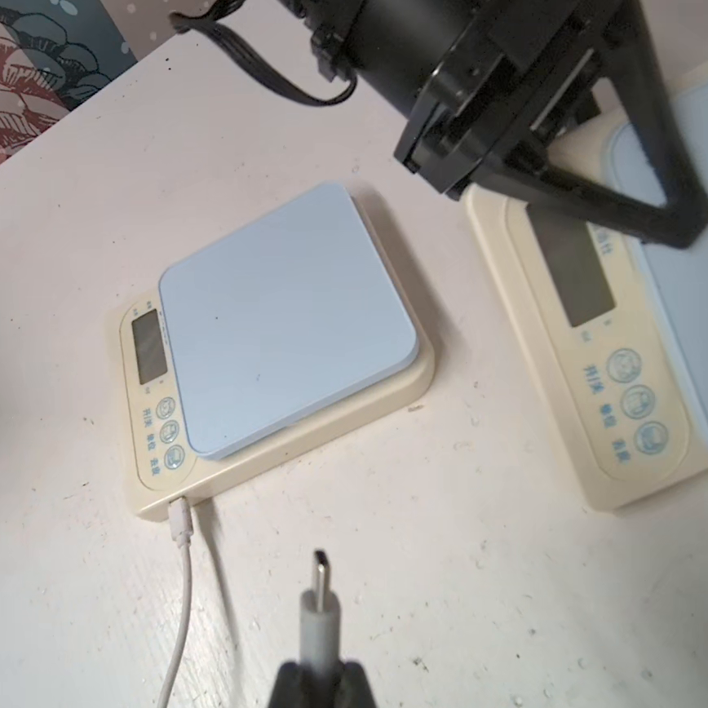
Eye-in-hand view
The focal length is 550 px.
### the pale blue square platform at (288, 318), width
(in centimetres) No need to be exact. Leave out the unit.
12

